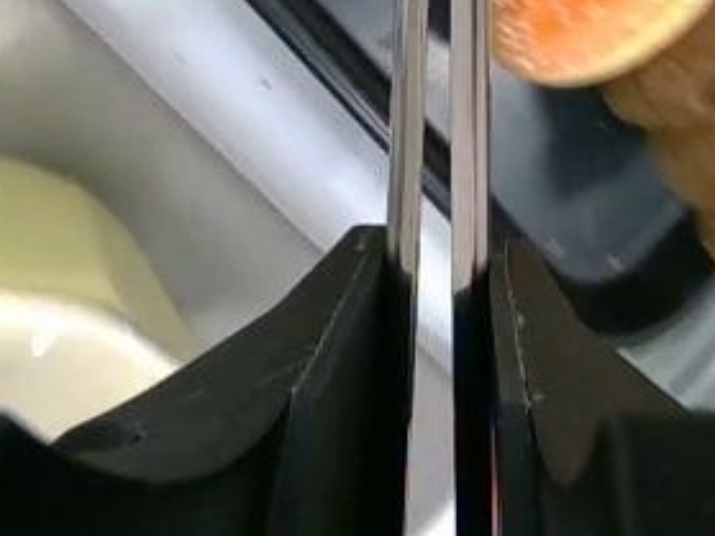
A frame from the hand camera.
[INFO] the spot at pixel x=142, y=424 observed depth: 8 cm.
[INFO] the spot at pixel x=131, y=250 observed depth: 22 cm.
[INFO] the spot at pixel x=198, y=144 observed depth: 25 cm.
